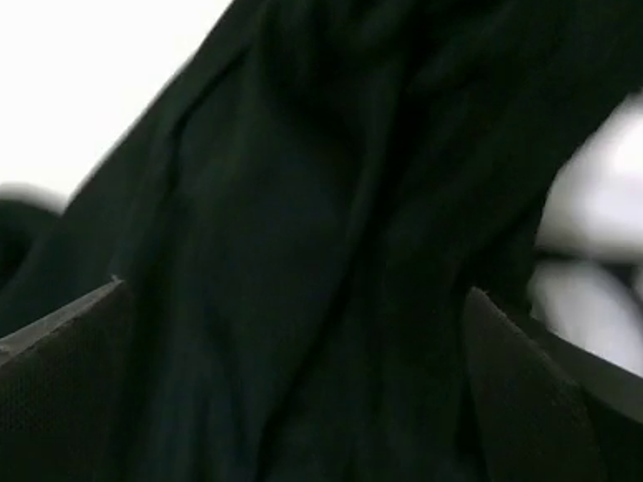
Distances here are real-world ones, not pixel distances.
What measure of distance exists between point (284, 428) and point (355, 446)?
0.088 feet

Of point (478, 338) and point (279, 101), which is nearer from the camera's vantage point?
point (478, 338)

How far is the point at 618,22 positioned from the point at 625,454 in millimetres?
170

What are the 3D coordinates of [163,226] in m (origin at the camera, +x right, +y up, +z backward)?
(-0.060, 0.006, -0.248)

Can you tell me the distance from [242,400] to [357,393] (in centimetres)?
4.2

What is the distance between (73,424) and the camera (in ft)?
0.38

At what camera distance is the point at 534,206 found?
0.705ft

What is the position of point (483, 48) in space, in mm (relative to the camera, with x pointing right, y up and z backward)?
(52, 62, -206)

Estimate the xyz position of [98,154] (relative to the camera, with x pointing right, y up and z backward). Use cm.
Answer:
(-9.9, 3.8, -28.8)

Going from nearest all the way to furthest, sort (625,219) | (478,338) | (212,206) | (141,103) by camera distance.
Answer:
(478,338) < (625,219) < (212,206) < (141,103)

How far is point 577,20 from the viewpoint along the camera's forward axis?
202 mm

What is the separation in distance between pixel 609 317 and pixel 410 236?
70mm

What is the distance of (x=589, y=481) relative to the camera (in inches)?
3.07

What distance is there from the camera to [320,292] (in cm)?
22.4

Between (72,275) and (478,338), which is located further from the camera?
(72,275)

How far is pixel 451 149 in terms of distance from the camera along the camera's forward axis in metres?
0.22

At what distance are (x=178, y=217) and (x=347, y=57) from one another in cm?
8.8

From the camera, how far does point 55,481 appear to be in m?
0.11

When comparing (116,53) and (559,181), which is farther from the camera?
(116,53)

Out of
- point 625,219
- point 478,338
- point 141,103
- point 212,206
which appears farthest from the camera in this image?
point 141,103

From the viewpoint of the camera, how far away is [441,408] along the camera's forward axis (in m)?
0.23

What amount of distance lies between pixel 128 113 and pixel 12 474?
0.690 feet

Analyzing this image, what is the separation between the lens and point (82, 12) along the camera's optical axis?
0.28m
